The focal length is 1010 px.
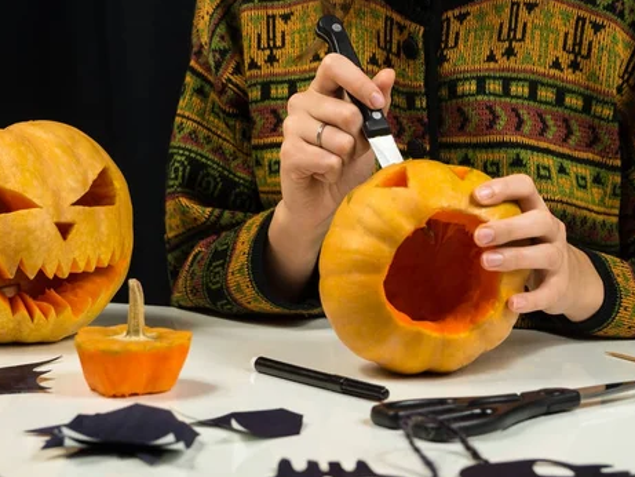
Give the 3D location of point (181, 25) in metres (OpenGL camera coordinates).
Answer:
(-0.25, 0.40, -1.88)

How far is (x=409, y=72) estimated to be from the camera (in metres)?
1.32

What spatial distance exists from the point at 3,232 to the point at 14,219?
0.02 metres

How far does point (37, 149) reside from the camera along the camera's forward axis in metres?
1.10

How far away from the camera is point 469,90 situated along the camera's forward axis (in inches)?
51.3

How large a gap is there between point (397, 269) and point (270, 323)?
0.28 metres

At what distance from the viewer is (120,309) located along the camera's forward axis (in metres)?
1.32

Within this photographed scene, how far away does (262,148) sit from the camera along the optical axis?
1389mm

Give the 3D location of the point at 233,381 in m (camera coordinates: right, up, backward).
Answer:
(-0.08, -0.13, -0.90)

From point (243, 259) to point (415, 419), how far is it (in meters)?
0.56

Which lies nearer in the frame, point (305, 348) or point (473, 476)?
point (473, 476)

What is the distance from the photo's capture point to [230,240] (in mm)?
1295

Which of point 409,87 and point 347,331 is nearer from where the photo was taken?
point 347,331

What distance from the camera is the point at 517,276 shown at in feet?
3.07

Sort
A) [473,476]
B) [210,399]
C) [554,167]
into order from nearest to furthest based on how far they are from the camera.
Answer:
[473,476], [210,399], [554,167]

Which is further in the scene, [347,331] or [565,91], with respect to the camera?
[565,91]

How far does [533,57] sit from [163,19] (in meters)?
0.82

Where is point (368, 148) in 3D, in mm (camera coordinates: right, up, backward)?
(54, 96, -1066)

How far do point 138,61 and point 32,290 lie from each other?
0.85 m

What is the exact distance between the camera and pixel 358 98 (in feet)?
3.35

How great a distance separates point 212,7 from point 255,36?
9cm

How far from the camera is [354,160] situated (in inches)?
44.8

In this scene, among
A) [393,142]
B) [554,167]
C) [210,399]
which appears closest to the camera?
[210,399]
